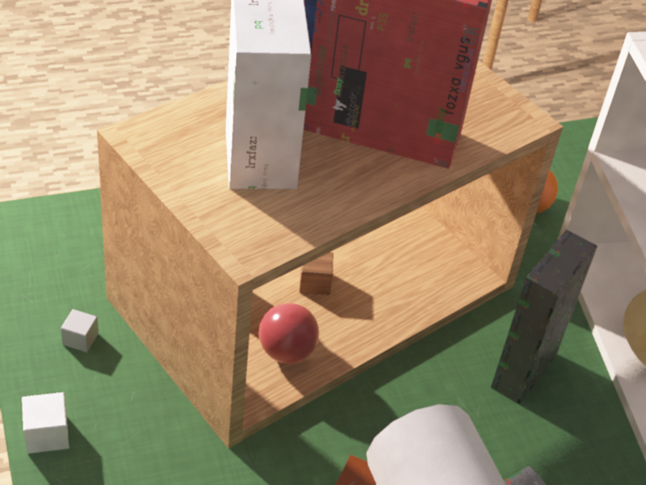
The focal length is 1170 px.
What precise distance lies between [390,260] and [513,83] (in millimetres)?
1828

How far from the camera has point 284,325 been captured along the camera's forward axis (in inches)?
49.39

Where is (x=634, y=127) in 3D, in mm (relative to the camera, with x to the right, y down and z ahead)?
(359, -133, 1344)

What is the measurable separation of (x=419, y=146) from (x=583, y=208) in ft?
1.120

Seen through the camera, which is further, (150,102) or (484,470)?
(150,102)

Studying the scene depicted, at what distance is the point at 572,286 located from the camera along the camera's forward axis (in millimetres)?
1226

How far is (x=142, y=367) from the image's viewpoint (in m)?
1.298

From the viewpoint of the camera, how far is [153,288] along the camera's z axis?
1.226 m

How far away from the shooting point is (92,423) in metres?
1.240

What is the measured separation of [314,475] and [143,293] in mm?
267

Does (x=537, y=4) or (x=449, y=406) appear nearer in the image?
(x=449, y=406)

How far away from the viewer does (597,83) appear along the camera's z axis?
3178 mm

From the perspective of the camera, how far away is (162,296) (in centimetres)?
121.4

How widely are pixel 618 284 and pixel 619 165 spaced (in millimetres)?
168

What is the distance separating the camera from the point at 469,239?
1.441m

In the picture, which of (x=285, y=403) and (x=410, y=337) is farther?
(x=410, y=337)

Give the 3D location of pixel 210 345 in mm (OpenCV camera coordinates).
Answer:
(-112, 102, 1161)
